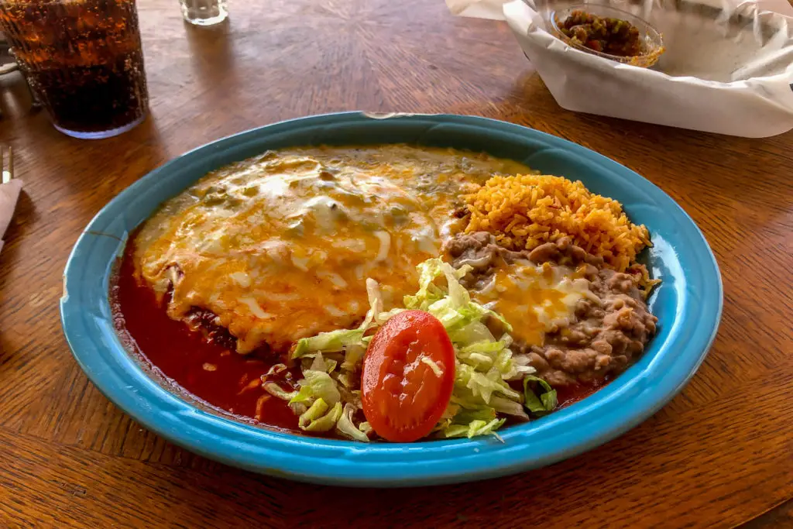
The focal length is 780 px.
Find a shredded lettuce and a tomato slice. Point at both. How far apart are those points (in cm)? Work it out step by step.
Shredded lettuce: at (469, 370), depth ≈ 36.9 cm
Tomato slice: at (406, 376), depth ≈ 35.2 cm
Offset in the image plane ≈ 3.0 cm
Depth offset = 36.9 - 35.2 = 1.7 cm
Distance = sqrt(offset in the image plane^2 + depth offset^2) = sqrt(3.0^2 + 1.7^2) = 3.4 cm
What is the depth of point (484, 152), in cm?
53.7
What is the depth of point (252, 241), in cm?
42.7
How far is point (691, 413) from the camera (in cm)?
37.2
